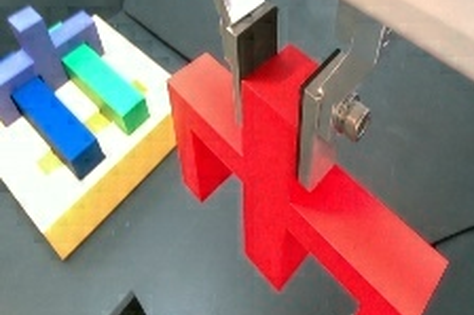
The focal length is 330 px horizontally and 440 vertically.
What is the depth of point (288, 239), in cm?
17.5
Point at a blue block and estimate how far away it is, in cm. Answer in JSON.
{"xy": [73, 142], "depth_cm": 38.9}
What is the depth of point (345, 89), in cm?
11.1
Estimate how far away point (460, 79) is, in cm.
37.9
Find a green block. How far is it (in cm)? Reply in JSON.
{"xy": [117, 100], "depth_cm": 42.1}
